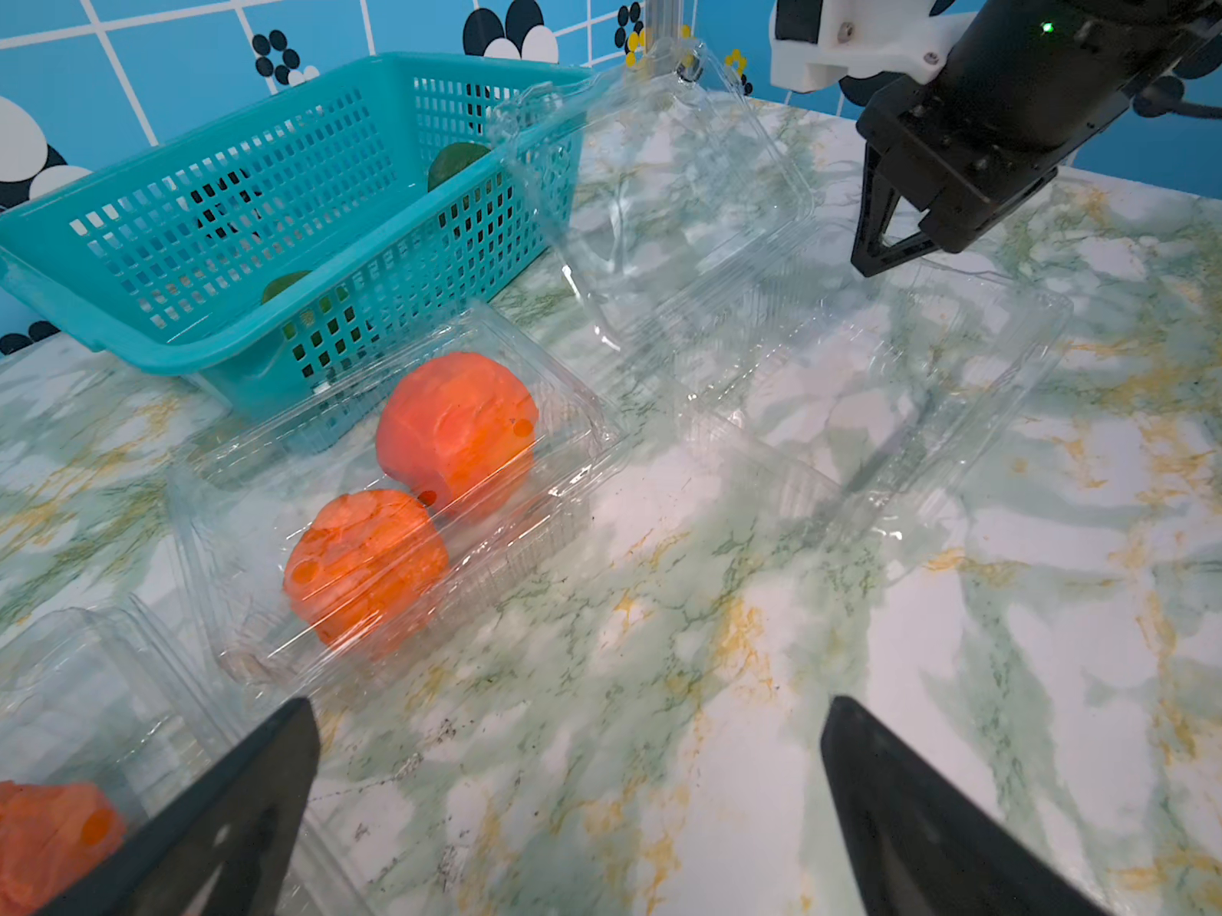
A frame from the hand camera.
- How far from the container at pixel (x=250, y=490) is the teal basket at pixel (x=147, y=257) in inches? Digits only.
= 8.1
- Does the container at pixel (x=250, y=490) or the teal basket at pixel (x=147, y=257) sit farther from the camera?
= teal basket
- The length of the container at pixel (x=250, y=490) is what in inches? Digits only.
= 9.3
